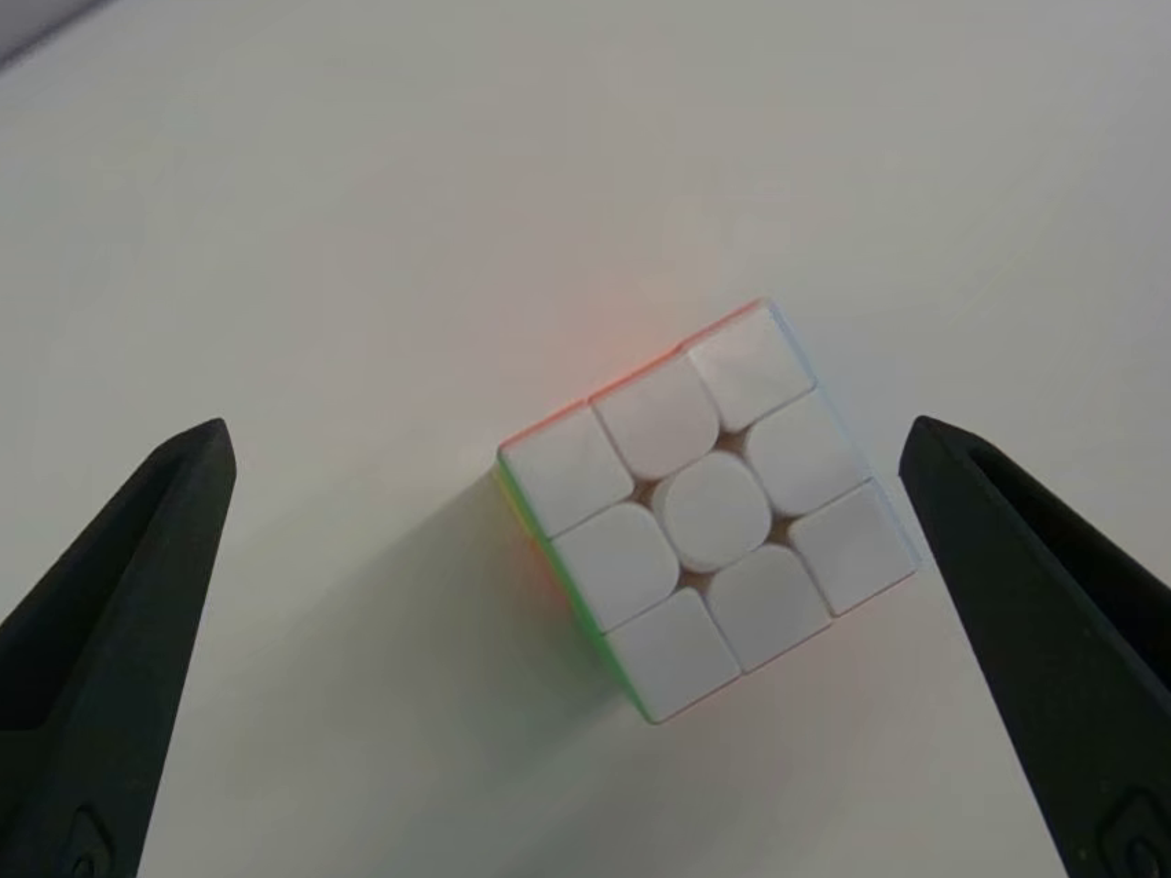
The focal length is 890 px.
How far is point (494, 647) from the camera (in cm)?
21.0
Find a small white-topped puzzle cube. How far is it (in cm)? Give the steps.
Position in the image: (706, 511)
Edge pixels: (566, 591), (844, 434)
Size in the image = sqrt((844 - 566)**2 + (591 - 434)**2) = 319 px
Actual size ~ 5.7 cm
Distance = focal length * actual size / size in the image = 890 * 5.7 / 319 = 15.9 cm
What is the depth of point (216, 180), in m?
0.214
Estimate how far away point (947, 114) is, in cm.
22.1
